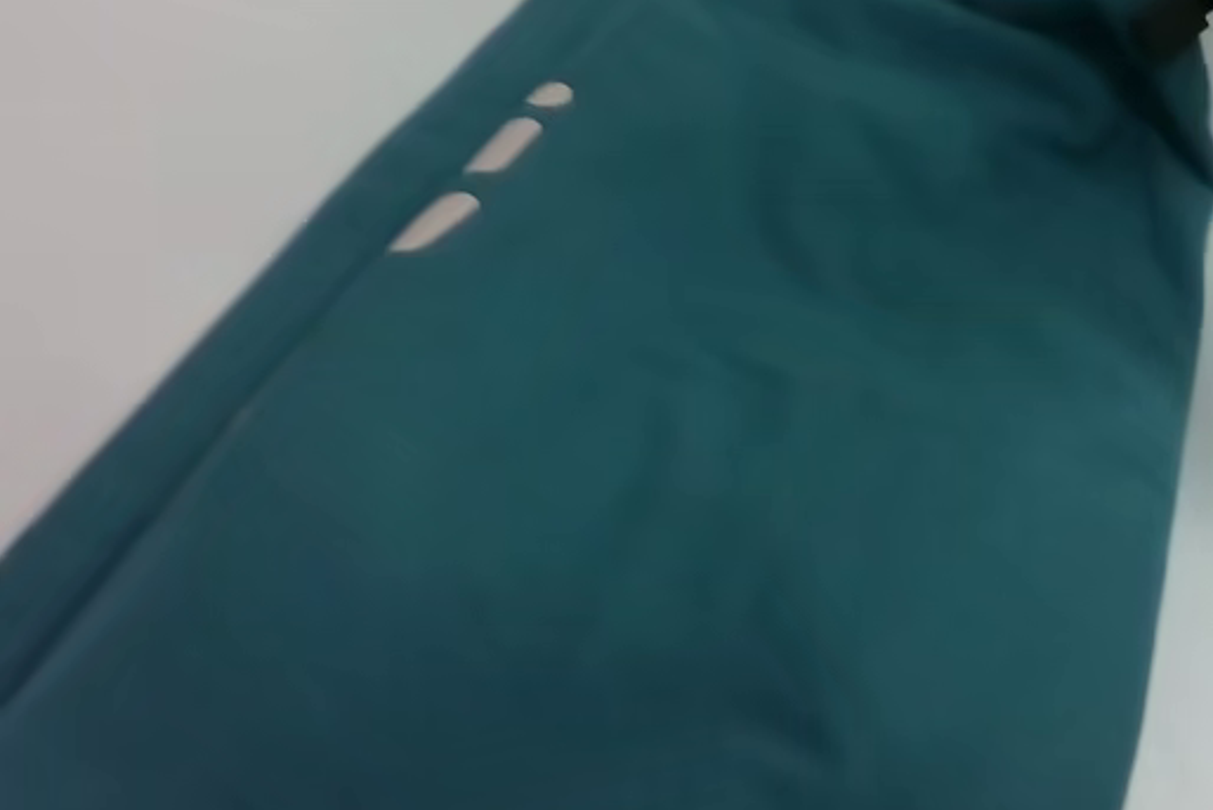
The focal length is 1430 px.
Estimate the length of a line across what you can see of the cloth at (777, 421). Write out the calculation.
Real size ≈ 27.8 cm
Edge pixels: (130, 421), (1183, 421)
Size in the image = 1183 - 130 = 1053 px
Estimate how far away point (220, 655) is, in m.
0.298
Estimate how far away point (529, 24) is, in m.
0.504
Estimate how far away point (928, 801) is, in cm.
30.4
